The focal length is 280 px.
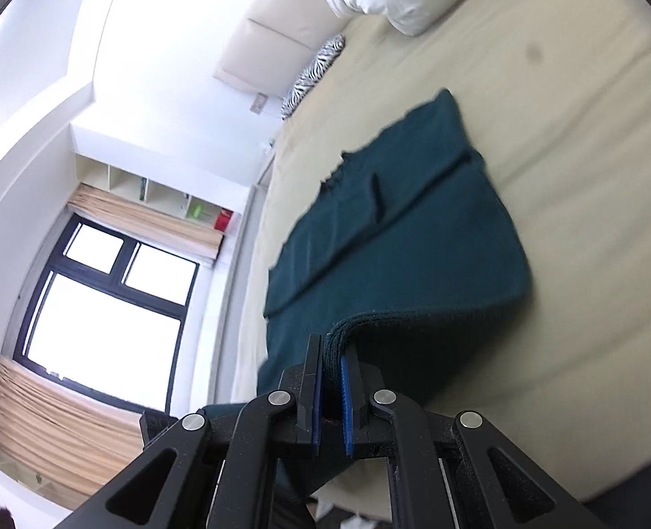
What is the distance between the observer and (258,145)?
6.681 ft

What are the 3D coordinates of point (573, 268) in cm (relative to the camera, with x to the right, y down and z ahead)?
(14.9, 0.1, 12.0)

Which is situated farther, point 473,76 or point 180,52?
point 180,52

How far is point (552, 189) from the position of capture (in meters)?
0.14

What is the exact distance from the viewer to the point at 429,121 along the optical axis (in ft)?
0.96

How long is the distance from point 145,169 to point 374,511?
229.3 centimetres

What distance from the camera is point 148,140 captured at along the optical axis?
159.7cm

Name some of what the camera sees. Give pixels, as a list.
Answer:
- window [103, 289]
- cream sheet [585, 207]

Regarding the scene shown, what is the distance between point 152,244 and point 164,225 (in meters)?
0.19

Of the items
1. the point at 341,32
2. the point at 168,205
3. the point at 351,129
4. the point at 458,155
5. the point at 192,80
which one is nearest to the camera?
the point at 458,155

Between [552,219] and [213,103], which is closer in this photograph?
[552,219]

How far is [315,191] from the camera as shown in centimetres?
56.4

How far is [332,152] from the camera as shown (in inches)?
22.00

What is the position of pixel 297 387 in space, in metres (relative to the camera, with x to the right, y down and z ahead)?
(-0.009, 0.039, 0.083)

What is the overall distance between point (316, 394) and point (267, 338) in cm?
45.1

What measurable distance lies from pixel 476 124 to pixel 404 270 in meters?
0.17

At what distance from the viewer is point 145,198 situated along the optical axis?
199.3cm

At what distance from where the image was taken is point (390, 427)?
2.57 inches
